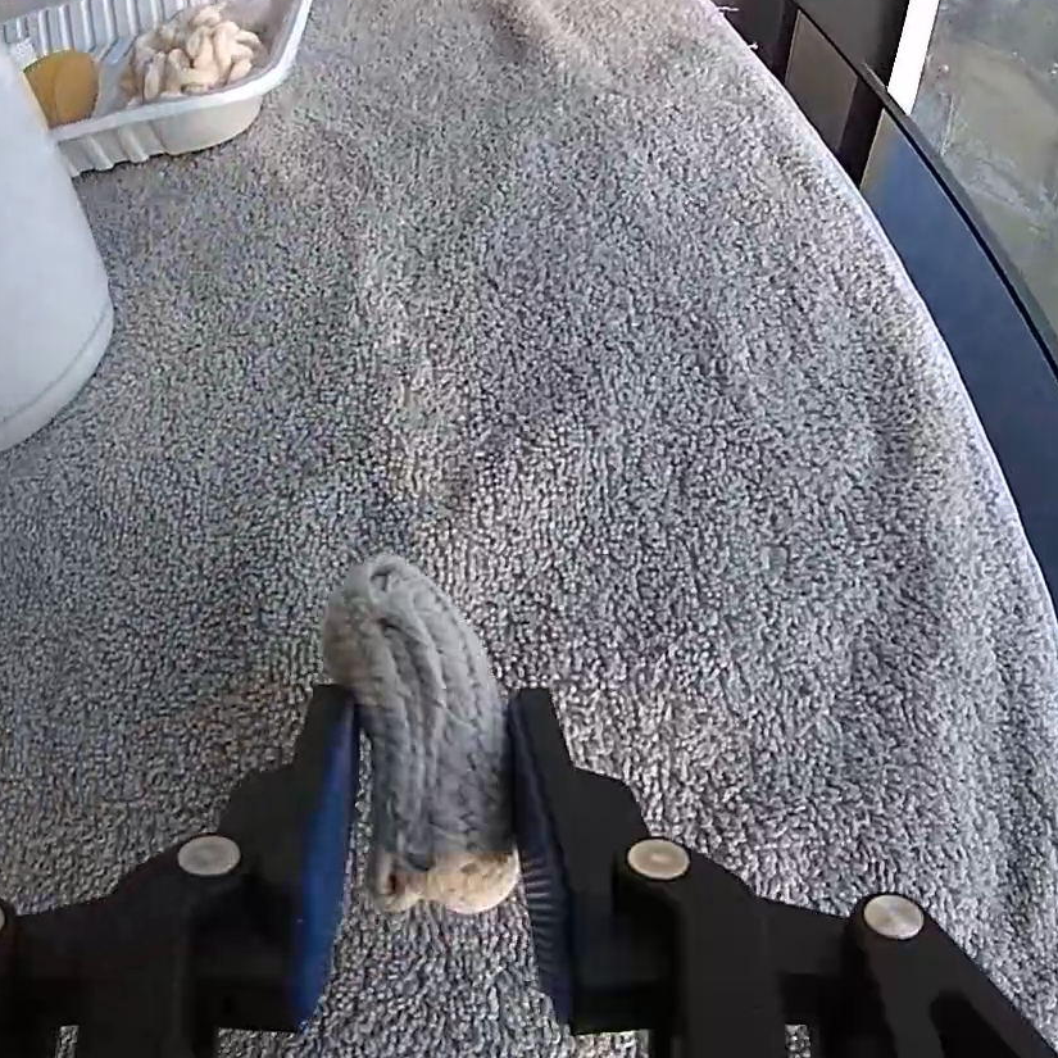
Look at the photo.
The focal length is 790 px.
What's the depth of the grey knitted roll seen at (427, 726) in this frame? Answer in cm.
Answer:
10.7 cm.
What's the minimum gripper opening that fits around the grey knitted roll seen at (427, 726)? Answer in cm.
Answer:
1.9 cm.
